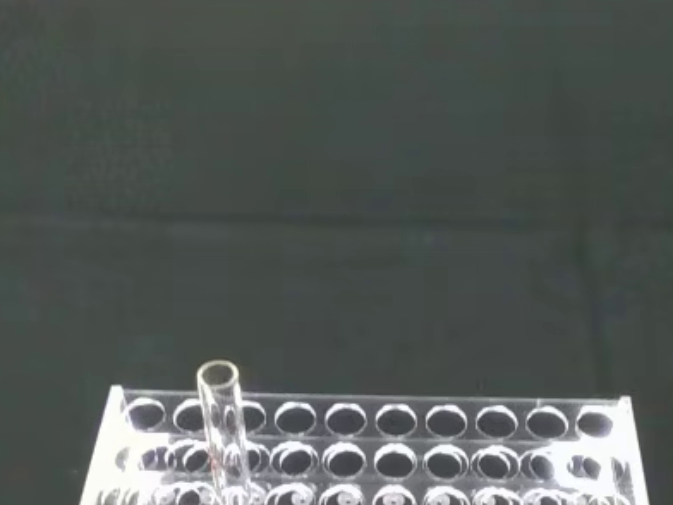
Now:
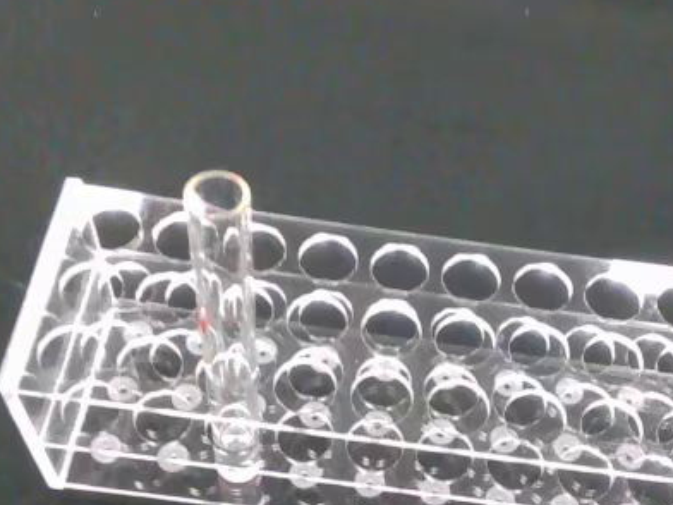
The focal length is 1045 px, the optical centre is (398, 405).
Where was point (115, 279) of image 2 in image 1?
[150, 451]
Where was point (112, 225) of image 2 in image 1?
[145, 414]
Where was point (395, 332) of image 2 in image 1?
[349, 466]
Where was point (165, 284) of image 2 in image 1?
[184, 450]
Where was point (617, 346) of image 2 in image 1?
[510, 460]
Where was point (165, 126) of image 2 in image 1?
[170, 349]
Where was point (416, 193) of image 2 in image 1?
[359, 374]
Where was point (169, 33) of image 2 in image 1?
[167, 284]
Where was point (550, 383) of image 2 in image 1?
[464, 490]
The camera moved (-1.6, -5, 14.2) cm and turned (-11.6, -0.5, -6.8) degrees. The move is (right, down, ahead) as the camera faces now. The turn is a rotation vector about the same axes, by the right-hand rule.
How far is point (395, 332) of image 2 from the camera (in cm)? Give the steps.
Match in image 1: (349, 466)
Lens distortion: small
Corrected for the turn = (349, 466) rotated by (11.6, 0.5, 6.8) degrees = (363, 248)
Parallax in y = 248 - 332 = -84 px
Pixels from centre = 248 - 405 = -157 px
Depth = (focal length * move down - pixels from centre * move ahead) / parallax = (1045 * (-5) - (-157) * 14.2) / (-84) = (-5225 - (-2229.4)) / (-84) = -2995.6 / (-84) = 35.7 cm
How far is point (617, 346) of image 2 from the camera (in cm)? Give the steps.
Match in image 1: (510, 460)
Lens distortion: small
Corrected for the turn = (510, 460) rotated by (11.6, 0.5, 6.8) degrees = (526, 261)
Parallax in x = 526 - 617 = -91 px
Pixels from centre = 526 - 398 = 128 px
Depth = (focal length * move right - pixels from centre * move ahead) / parallax = (1045 * (-1.6) - 128 * 14.2) / (-91) = (-1672 - 1817.6) / (-91) = -3489.6 / (-91) = 38.3 cm
